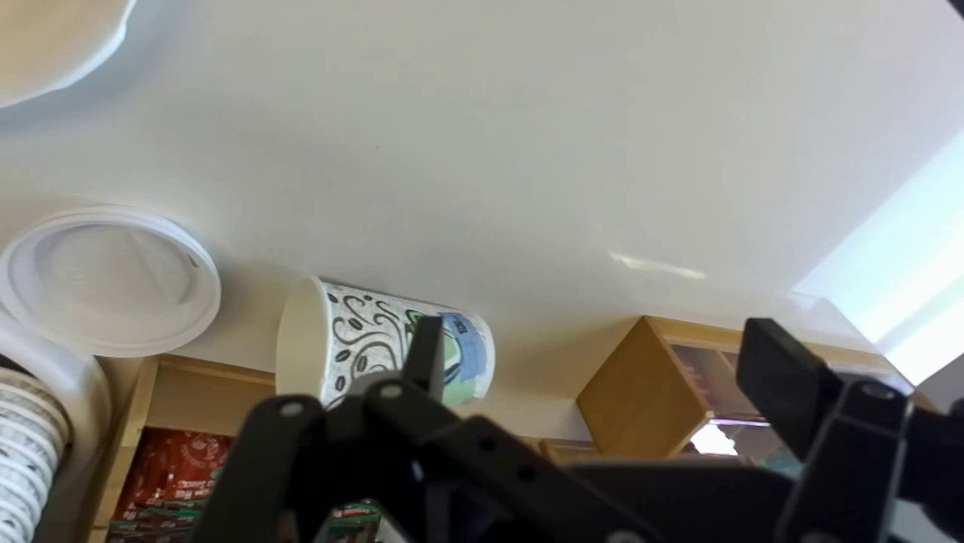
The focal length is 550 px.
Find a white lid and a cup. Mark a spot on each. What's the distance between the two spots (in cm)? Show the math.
White lid: at (108, 276), depth ≈ 28.4 cm
Cup: at (346, 329), depth ≈ 28.5 cm
Gap across the image ≈ 12.5 cm
Depth gap = 28.5 - 28.4 = 0.1 cm
Distance = √(gap across the image² + depth gap²) = √(12.5² + 0.1²) = 12.5 cm
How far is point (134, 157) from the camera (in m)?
0.25
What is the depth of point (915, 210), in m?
0.44
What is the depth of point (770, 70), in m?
0.31
